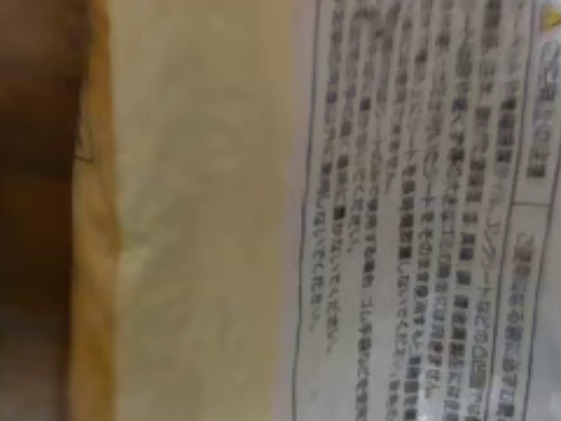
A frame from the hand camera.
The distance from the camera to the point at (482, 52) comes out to ten centimetres.
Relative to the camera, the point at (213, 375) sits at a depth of eleven centimetres.
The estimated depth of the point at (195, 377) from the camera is eleven centimetres.
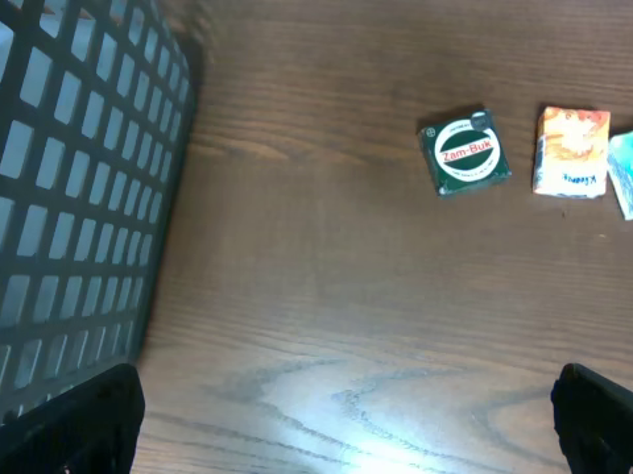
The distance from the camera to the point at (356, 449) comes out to thirty-seven centimetres.
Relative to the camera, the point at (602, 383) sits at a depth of eight centimetres.
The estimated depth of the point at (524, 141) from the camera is thirty-eight centimetres.
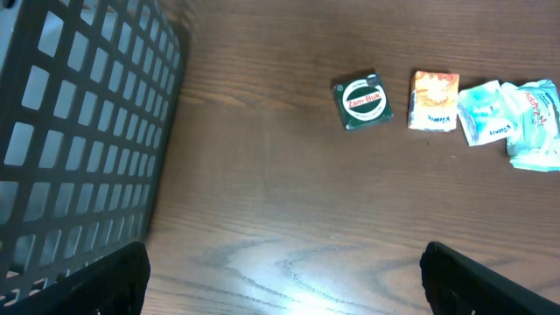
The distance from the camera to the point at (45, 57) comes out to seventeen centimetres.
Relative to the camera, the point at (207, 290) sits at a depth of thirty-eight centimetres.
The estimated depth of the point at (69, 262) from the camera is twenty-three centimetres.
